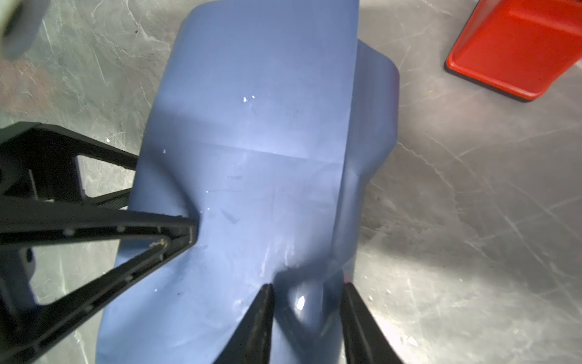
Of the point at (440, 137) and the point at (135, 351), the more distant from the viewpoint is the point at (440, 137).
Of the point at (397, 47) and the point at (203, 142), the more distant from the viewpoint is the point at (397, 47).
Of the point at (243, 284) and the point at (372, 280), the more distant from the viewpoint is the point at (372, 280).
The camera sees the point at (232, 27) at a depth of 0.114 m.
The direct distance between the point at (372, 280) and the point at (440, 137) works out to 0.113 m.
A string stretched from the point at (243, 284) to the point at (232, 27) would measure 0.128 m.
